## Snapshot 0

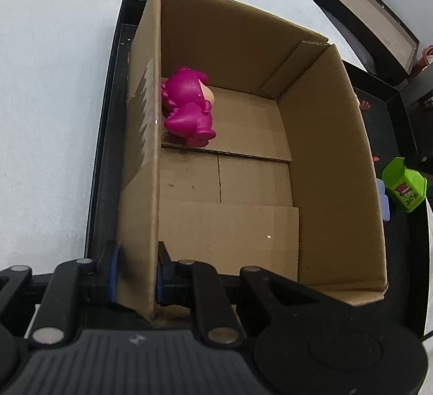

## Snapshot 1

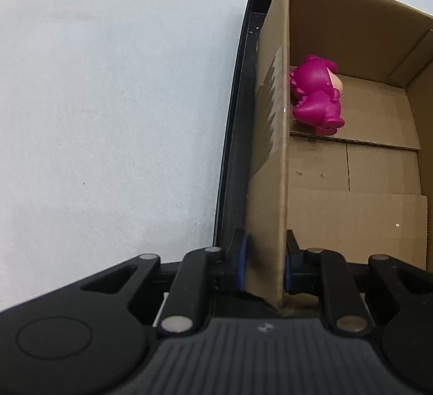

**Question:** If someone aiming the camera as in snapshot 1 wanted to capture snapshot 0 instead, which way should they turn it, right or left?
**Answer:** right

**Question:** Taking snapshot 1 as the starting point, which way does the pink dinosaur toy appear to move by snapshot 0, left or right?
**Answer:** left

